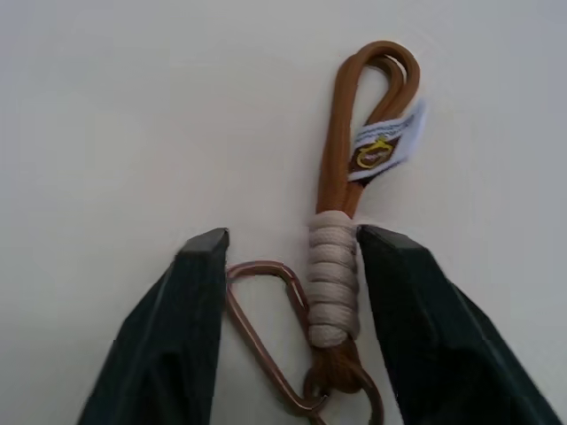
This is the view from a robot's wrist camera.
Work out how far the brown corded keychain located at (x=342, y=249) is from the camera's viewpoint.
A: 0.045m
B: 0.021m
C: 0.097m
C
how far the surface at (x=361, y=249) from the brown corded keychain located at (x=342, y=249)
I need it in m.
0.005m
Camera-to-surface at (x=348, y=280) range?
A: 0.233m
B: 0.148m
C: 0.365m
D: 0.095m
D
distance from camera to the surface at (x=377, y=411)?
A: 0.186m
B: 0.088m
C: 0.393m
D: 0.042m
B
Is the separation between the surface at (x=361, y=249) and the camera under 0.2m?
A: No
B: Yes
B
What's the camera's distance to the surface at (x=302, y=355)?
A: 0.051m
B: 0.095m
C: 0.027m
D: 0.176m
B
